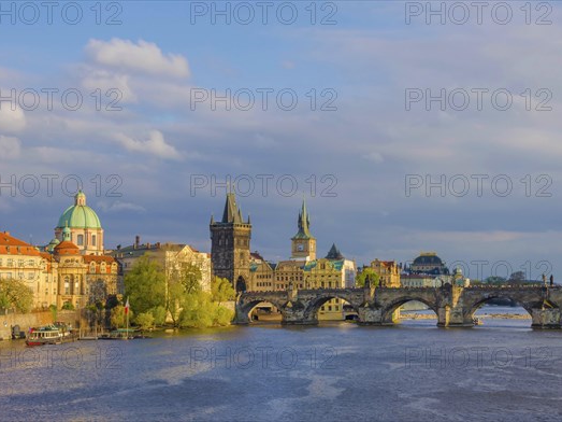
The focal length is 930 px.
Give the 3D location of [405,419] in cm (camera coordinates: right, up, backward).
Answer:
(941, -1572, -6973)

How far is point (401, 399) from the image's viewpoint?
3087 inches

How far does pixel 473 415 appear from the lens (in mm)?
71209

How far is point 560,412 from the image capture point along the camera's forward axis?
71.9 metres

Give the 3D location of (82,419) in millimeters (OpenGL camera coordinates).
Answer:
(-14589, -15282, -68170)

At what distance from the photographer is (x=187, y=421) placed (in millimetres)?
68299

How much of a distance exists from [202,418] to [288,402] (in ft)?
31.7

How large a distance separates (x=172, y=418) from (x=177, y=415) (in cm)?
133

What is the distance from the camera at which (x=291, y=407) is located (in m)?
74.1

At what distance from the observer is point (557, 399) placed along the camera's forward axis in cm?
7801

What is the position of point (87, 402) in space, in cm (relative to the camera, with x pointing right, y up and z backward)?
(-1566, -1546, -7519)

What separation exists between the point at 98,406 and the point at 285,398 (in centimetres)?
1557

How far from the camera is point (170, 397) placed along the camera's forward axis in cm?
7840

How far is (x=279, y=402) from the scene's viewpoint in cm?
7657

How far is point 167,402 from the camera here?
7646cm

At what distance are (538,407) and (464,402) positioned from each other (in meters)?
6.08
